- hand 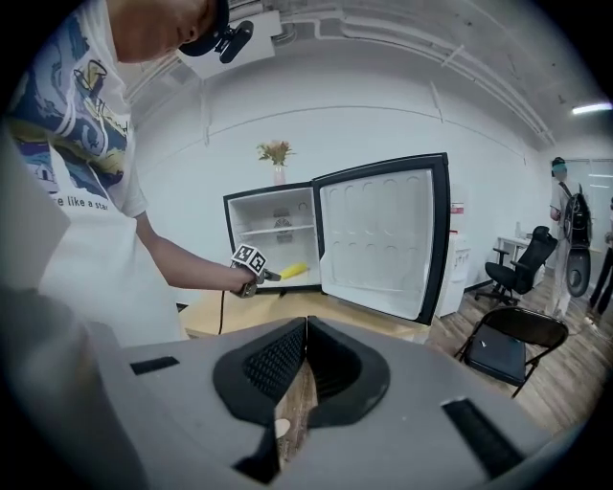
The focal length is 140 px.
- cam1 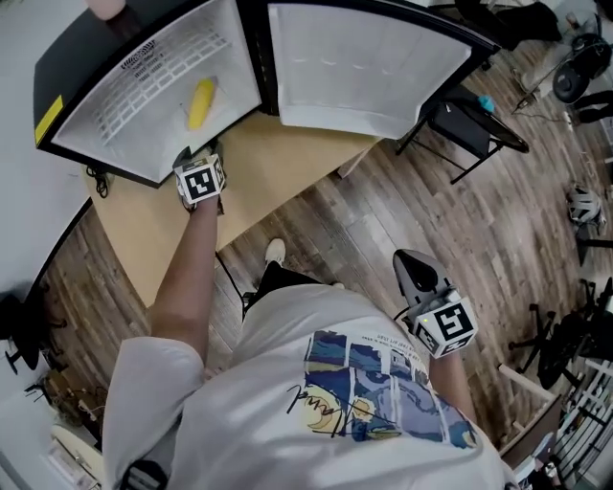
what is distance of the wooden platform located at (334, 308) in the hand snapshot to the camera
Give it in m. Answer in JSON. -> {"value_m": 0.518}
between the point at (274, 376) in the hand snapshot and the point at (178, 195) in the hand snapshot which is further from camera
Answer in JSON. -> {"value": "point at (178, 195) in the hand snapshot"}
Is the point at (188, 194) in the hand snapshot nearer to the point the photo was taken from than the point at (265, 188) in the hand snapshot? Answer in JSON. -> {"value": false}
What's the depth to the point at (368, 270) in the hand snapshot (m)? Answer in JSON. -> {"value_m": 0.432}
